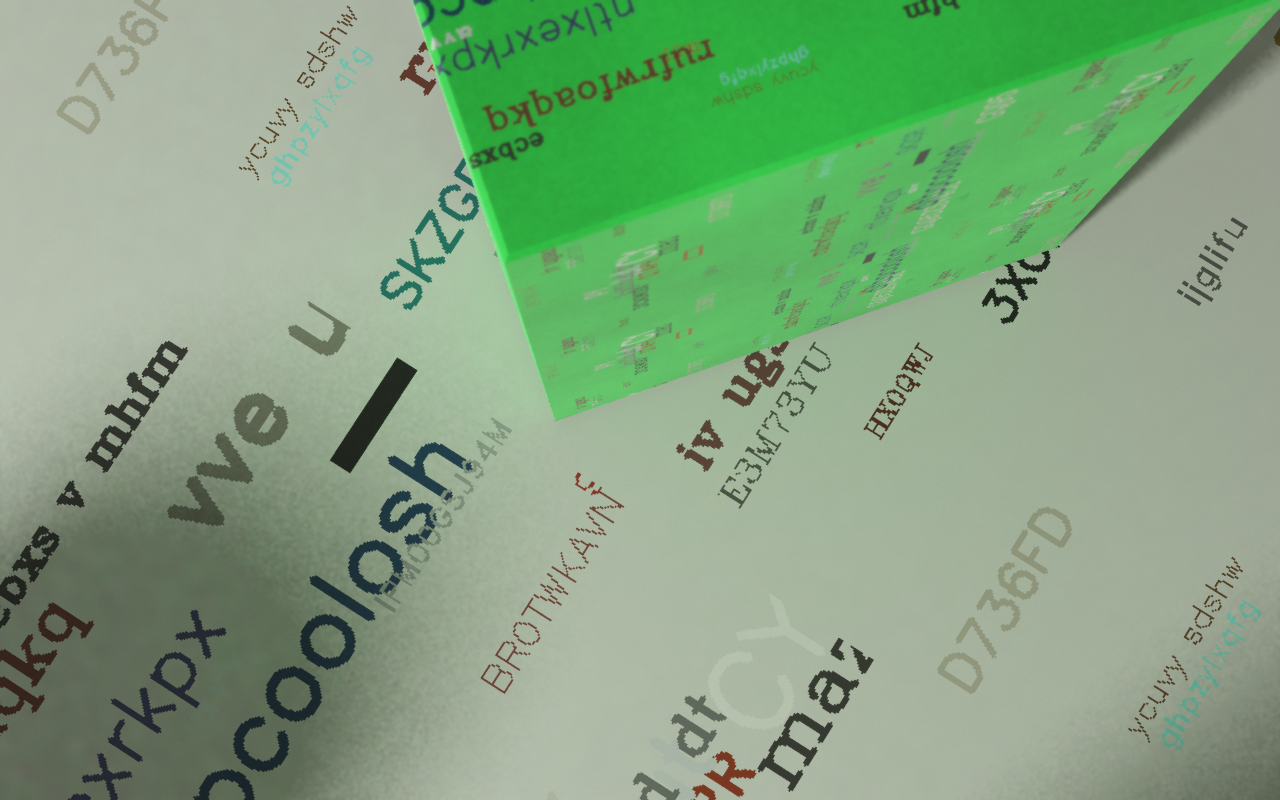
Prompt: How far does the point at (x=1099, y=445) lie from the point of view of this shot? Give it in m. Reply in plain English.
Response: In this image, the depth of the point at (x=1099, y=445) is roughly 0.405 metres.

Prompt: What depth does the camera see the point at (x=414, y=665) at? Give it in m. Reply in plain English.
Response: Relative to the camera, the point at (x=414, y=665) sits at a depth of 0.400 metres.

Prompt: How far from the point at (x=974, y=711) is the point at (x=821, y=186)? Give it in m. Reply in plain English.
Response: The distance of the point at (x=821, y=186) from the point at (x=974, y=711) is about 0.152 metres.

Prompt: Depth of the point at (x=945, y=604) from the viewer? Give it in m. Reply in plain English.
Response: The estimated depth of the point at (x=945, y=604) from the camera is 0.401 metres.

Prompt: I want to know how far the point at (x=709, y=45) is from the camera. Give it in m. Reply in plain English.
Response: The point at (x=709, y=45) has a depth from the camera of 0.258 metres.

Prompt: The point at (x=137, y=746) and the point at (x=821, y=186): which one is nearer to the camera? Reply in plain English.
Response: Checking the point at (x=137, y=746) against the point at (x=821, y=186), the one with less depth is the point at (x=821, y=186).

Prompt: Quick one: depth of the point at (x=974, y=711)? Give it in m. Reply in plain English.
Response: Looking through the camera, the point at (x=974, y=711) is about 0.399 metres away.

